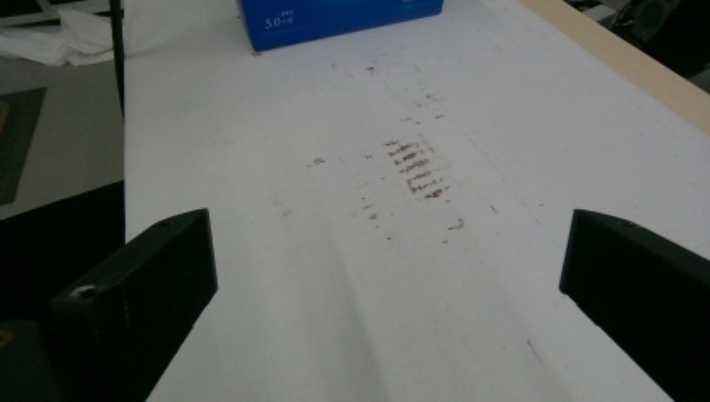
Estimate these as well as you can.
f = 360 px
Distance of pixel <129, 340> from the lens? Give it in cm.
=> 6.3 cm
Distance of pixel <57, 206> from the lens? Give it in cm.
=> 44.7 cm
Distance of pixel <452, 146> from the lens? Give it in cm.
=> 32.6 cm
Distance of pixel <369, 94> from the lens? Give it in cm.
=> 37.1 cm
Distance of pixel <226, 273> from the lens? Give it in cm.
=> 25.8 cm
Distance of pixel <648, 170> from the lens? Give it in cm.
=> 30.5 cm
